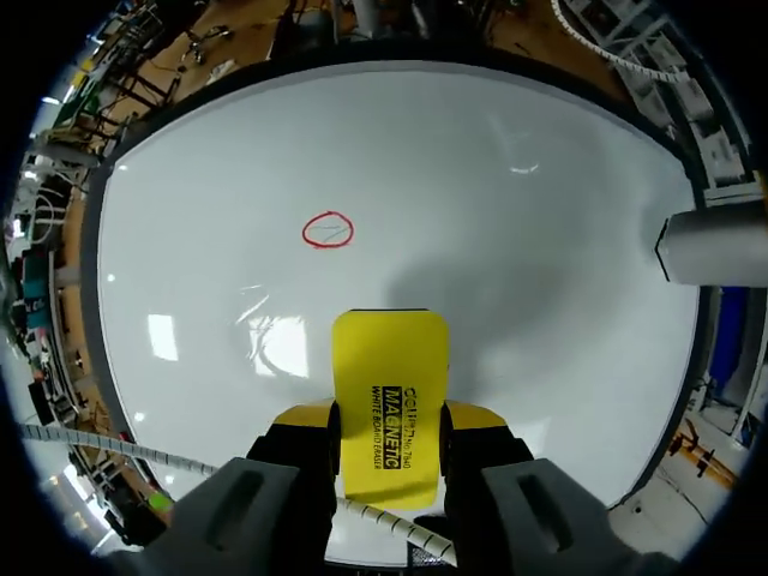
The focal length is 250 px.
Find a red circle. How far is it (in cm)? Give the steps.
Position in the image: (328, 231)
Opposite edges: (328, 211), (328, 249)
Size in pixels = 249 − 211 = 38 px
True size ≈ 2.6 cm
Distance from the camera = focal length × true size ÷ size in pixels = 250 × 2.6 ÷ 38 = 17.1 cm
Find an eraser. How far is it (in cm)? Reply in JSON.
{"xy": [387, 402], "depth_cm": 9.5}
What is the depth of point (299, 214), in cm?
16.1
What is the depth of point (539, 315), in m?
0.163
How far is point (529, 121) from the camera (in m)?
0.148
